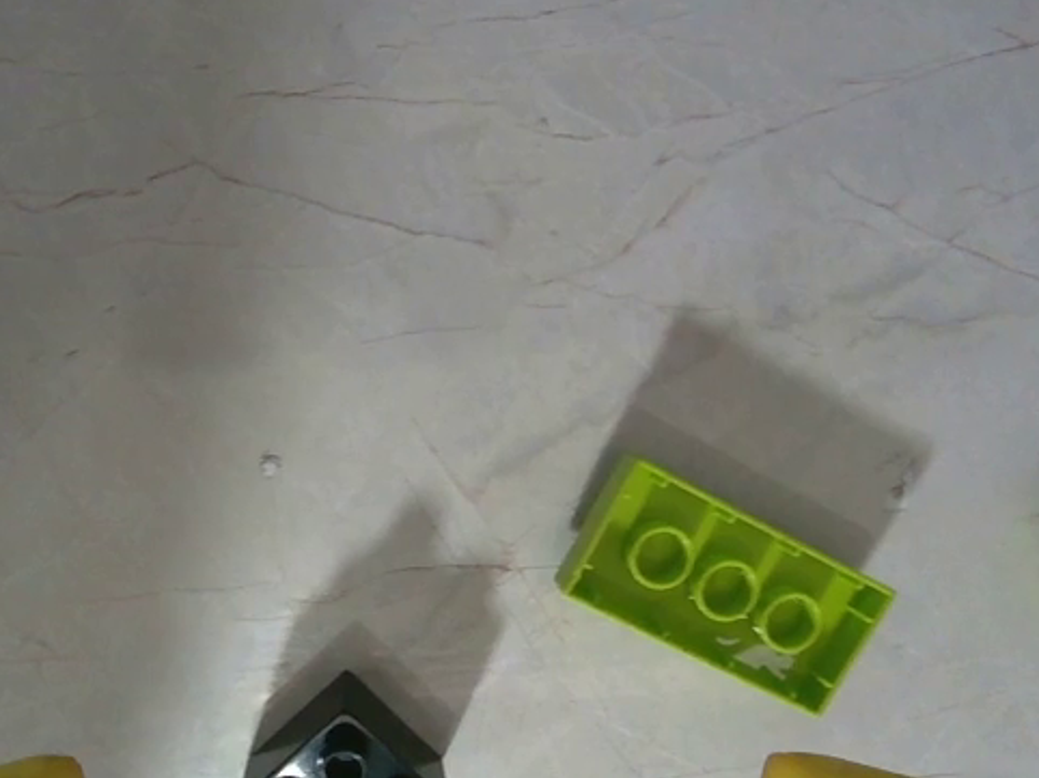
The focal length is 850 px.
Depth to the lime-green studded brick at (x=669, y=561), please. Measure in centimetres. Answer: 17.3
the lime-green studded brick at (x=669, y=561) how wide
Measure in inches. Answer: 1.2
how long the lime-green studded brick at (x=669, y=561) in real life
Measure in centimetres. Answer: 6.5
